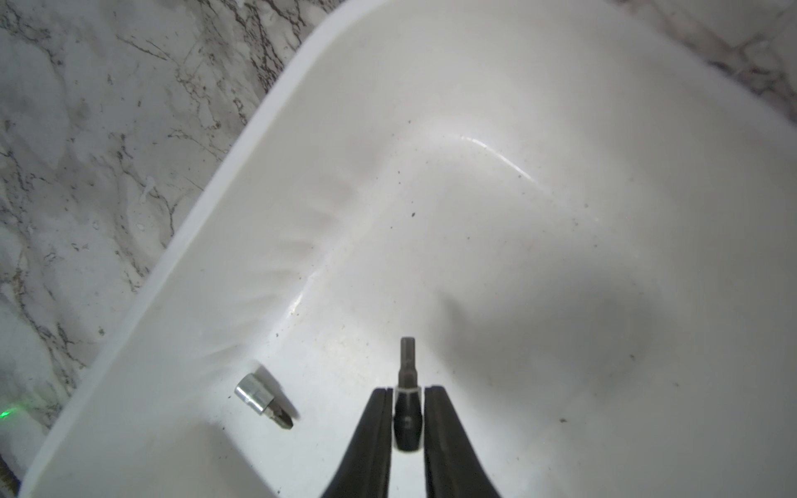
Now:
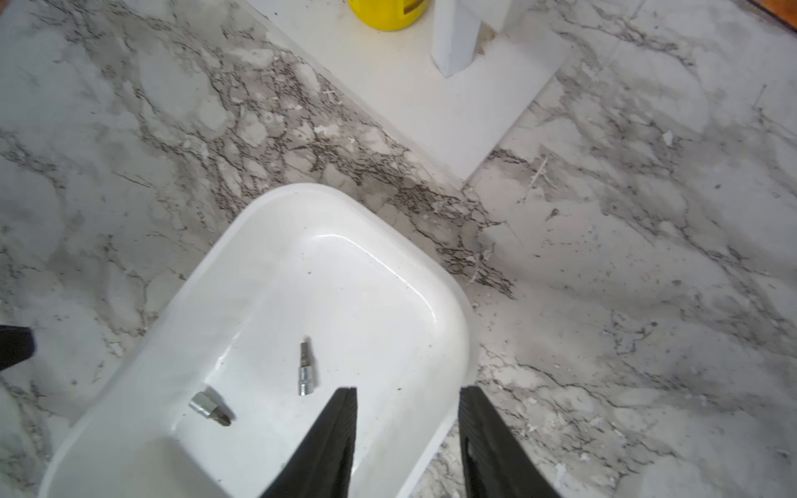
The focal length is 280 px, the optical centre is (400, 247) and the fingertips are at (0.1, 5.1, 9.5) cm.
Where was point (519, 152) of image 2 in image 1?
out of view
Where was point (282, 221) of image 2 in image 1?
[369, 95]
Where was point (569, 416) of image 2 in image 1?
out of view
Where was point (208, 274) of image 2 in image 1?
[240, 180]
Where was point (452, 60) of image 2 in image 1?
out of view
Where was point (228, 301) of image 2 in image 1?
[279, 239]
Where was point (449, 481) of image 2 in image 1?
out of view
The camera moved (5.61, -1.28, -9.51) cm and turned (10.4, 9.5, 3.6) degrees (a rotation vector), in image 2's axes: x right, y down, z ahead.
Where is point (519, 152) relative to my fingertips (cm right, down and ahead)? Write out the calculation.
Same point in image 1: out of view, so can't triangulate
Depth by eye ≈ 23.7 cm
Right of the camera ≈ 10.1 cm
Down from the camera ≈ -7.5 cm
From the fingertips = (right, down, depth) - fingertips = (10.1, -7.5, 23.7) - (0.1, 5.1, 9.5) = (10.0, -12.6, 14.2) cm
Would the fingertips close on that exact spot? no
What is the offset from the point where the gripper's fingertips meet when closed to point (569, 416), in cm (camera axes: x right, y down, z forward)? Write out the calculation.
Same point in image 1: out of view, so can't triangulate
Depth by eye ≈ 20.3 cm
Right of the camera ≈ 12.3 cm
Down from the camera ≈ 11.5 cm
From the fingertips = (right, down, depth) - fingertips = (12.3, 11.5, 20.3) - (0.1, 5.1, 9.5) = (12.2, 6.4, 10.8) cm
Would the fingertips close on that exact spot? no
